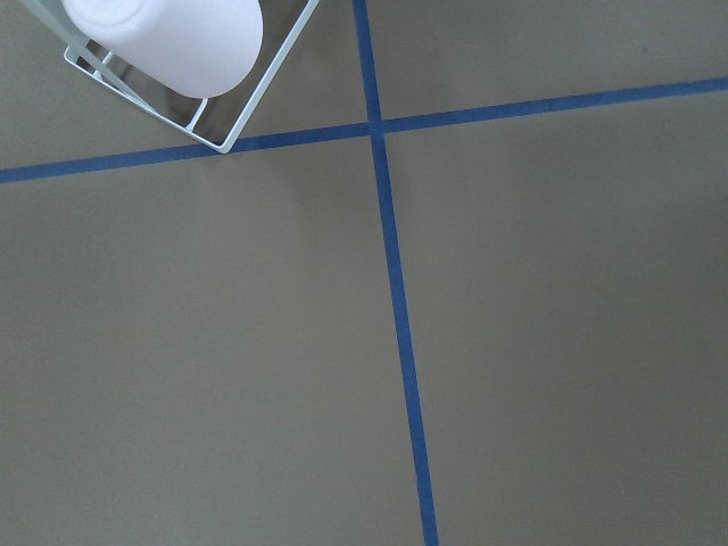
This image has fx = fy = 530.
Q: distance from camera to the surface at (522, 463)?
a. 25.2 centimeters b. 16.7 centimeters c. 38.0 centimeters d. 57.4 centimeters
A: c
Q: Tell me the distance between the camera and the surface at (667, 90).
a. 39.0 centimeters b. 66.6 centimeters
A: a
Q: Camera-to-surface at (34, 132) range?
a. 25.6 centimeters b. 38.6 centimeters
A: b
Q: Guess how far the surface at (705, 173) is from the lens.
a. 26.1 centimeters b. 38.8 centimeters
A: b
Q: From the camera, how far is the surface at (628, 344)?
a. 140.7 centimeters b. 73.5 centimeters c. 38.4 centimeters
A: c
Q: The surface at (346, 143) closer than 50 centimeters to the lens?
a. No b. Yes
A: b
